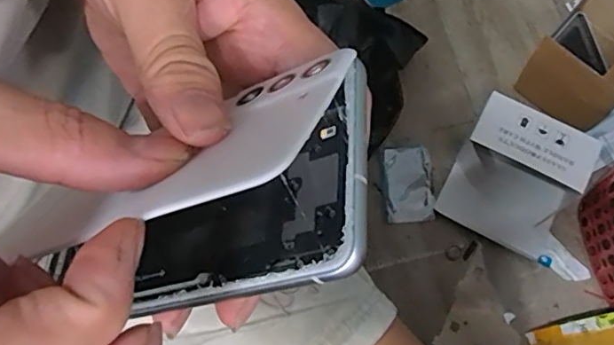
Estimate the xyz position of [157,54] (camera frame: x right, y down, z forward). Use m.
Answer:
(-0.047, -0.037, 0.179)

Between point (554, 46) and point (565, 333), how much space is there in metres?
0.42

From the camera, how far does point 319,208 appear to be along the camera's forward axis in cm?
15.7

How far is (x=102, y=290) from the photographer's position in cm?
12.9

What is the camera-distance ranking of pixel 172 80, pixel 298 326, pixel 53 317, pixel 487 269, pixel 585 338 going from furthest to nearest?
pixel 487 269 > pixel 585 338 > pixel 298 326 > pixel 172 80 > pixel 53 317

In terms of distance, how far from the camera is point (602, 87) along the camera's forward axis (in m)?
0.78

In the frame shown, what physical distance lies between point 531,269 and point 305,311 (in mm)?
625

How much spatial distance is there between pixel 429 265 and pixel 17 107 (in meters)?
0.78

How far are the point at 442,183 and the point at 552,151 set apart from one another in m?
0.18

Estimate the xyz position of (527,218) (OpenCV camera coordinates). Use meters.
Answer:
(0.357, 0.075, 0.872)

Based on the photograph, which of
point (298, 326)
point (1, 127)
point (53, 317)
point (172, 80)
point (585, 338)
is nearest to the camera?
point (53, 317)

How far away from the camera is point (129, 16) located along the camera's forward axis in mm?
184

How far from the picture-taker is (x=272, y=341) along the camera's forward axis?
13.26 inches

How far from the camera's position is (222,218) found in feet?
0.60

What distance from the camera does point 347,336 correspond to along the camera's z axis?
34.0cm

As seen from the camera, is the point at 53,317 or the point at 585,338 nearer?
the point at 53,317

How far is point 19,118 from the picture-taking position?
0.15 m

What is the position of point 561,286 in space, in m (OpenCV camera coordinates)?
(0.398, 0.178, 0.838)

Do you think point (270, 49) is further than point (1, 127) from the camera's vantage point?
Yes

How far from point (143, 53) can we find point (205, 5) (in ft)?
0.09

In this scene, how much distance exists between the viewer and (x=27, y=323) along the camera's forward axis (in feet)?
0.39

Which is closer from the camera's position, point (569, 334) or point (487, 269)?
point (569, 334)

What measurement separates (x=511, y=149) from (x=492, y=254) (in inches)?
6.76
